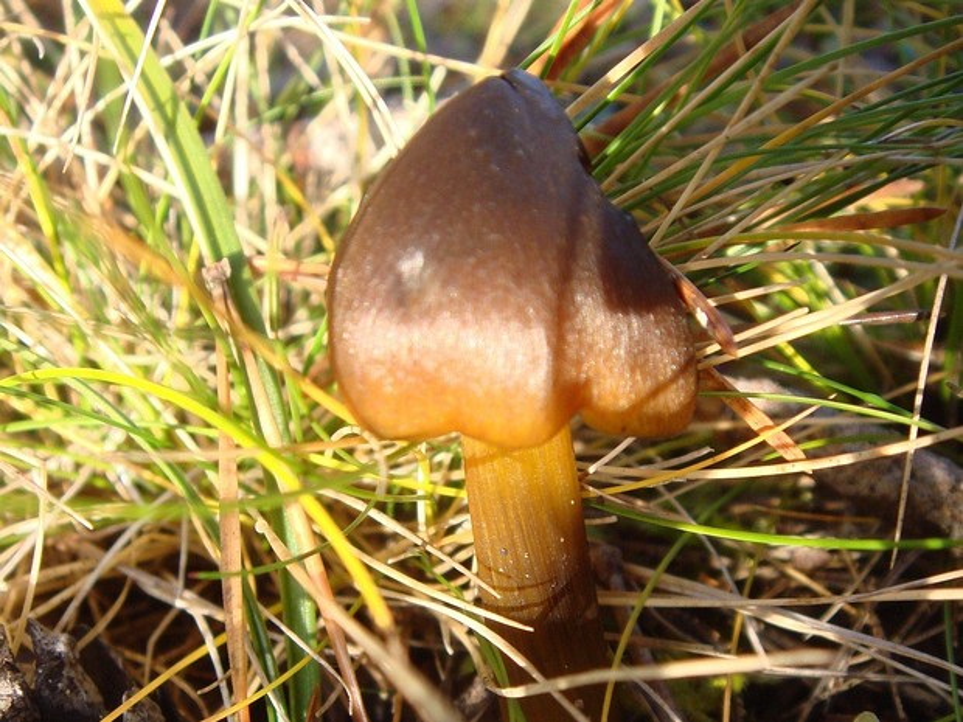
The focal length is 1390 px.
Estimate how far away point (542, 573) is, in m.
0.124
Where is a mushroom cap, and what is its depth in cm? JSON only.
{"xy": [502, 286], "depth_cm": 10.8}
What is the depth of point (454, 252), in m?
0.109
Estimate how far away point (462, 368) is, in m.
0.108
